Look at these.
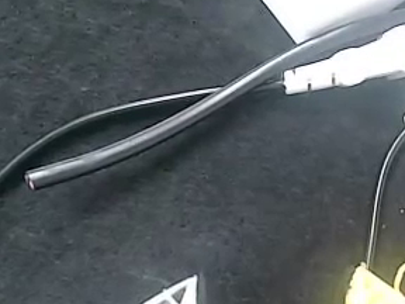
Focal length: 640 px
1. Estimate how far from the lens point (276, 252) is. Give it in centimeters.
16.9 centimeters
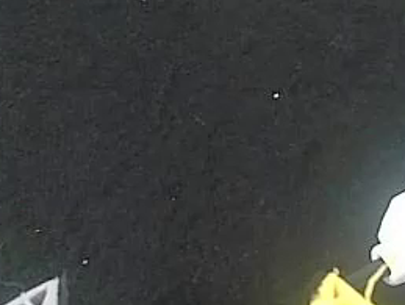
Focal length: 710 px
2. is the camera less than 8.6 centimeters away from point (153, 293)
nope
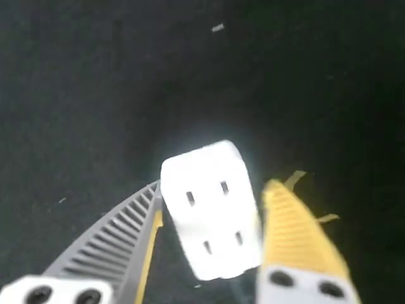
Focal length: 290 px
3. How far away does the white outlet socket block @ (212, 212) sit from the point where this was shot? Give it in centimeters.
10.8 centimeters
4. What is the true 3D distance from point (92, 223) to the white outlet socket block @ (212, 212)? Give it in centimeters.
5.1 centimeters
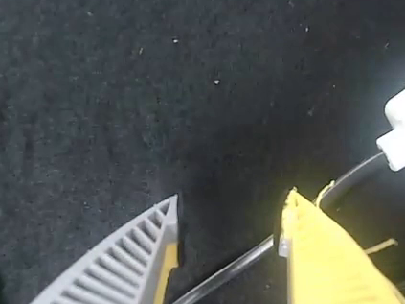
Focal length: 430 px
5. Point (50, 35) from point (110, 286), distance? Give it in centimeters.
8.3 centimeters
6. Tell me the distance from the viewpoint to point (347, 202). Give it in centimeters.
14.1 centimeters
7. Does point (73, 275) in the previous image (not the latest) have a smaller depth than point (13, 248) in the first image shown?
yep
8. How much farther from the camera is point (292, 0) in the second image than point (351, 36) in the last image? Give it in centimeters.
12.1 centimeters
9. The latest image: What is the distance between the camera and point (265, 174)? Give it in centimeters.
14.1 centimeters
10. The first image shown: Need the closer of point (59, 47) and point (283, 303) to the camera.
point (283, 303)
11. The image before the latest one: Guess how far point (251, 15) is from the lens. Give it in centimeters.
9.7 centimeters
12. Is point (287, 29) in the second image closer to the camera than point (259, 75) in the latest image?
nope
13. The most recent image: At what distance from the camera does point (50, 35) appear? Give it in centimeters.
13.8 centimeters
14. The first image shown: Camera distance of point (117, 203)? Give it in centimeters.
17.4 centimeters
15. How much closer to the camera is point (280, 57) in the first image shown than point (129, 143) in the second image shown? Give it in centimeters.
3.4 centimeters
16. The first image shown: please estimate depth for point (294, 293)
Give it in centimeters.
16.4 centimeters
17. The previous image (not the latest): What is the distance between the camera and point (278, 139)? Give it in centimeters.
10.8 centimeters
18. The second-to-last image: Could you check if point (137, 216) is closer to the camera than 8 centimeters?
nope
